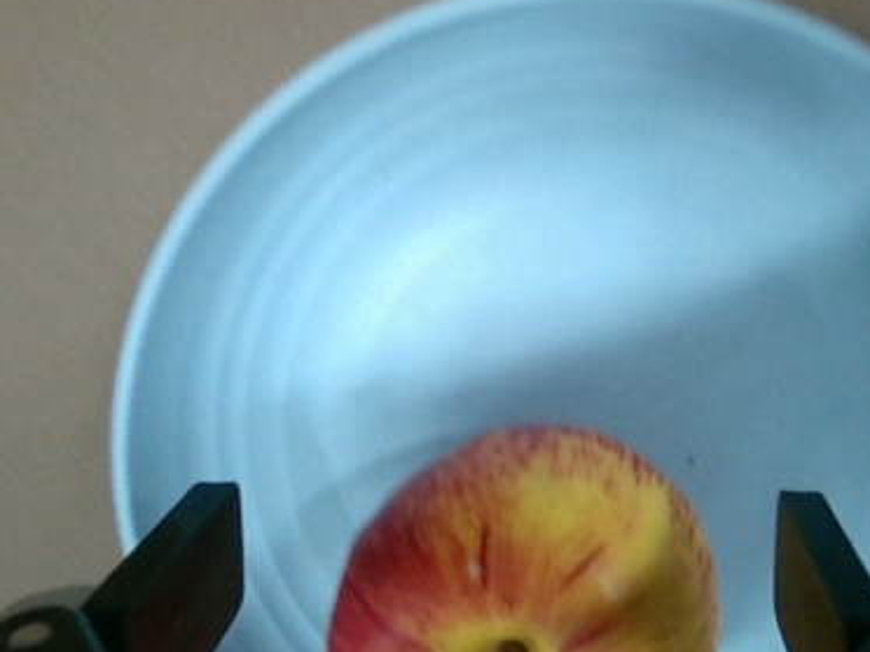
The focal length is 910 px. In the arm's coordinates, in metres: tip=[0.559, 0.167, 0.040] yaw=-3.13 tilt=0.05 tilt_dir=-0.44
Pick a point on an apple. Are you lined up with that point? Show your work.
Apple: pixel (527, 606)
Spot straight below the gripper: (511, 544)
Gap right in the picture ≈ 0.004 m
Gap up in the picture ≈ -0.002 m
Picture right, in the arm's axes = (cos(yaw), sin(yaw)) = (cos(-3.13), sin(-3.13)) = (-1.000, -0.012)
Picture up, in the arm's axes = (-sin(yaw), cos(yaw)) = (0.012, -1.000)
Move = gap right × picture right + gap up × picture up = 0.004 × (-1.000, -0.012) + (-0.002) × (0.012, -1.000) = (-0.004, 0.002) m
Goal = tip + move = (0.559, 0.167) + (-0.004, 0.002) = (0.555, 0.169) m
Distance to move = √((-0.004)² + 0.002²) = 0.004 m
Lined up (within 0.02 m)? 0.004 < 0.02, so yes
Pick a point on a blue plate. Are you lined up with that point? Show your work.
Blue plate: pixel (641, 209)
Spot straight below the gripper: (511, 544)
Gap right in the picture ≈ 0.026 m
Gap up in the picture ≈ 0.058 m
Picture right, in the arm's axes = (cos(yaw), sin(yaw)) = (cos(-3.13), sin(-3.13)) = (-1.000, -0.012)
Picture up, in the arm's axes = (-sin(yaw), cos(yaw)) = (0.012, -1.000)
Move = gap right × picture right + gap up × picture up = 0.026 × (-1.000, -0.012) + 0.058 × (0.012, -1.000) = (-0.025, -0.058) m
Goal = tip + move = (0.559, 0.167) + (-0.025, -0.058) = (0.534, 0.109) m
Distance to move = √((-0.025)² + (-0.058)²) = 0.063 m
Lined up (within 0.02 m)? 0.063 ≥ 0.02, so no
